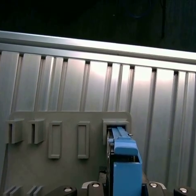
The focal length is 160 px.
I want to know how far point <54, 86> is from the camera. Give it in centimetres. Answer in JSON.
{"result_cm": 28.7}
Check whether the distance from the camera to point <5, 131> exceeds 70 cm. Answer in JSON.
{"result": false}
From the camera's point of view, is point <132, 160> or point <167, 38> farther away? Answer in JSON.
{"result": "point <167, 38>"}
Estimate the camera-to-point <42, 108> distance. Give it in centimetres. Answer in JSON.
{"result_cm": 28.4}
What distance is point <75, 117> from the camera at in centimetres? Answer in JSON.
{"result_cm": 27.3}
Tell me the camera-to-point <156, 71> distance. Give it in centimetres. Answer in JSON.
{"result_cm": 28.1}
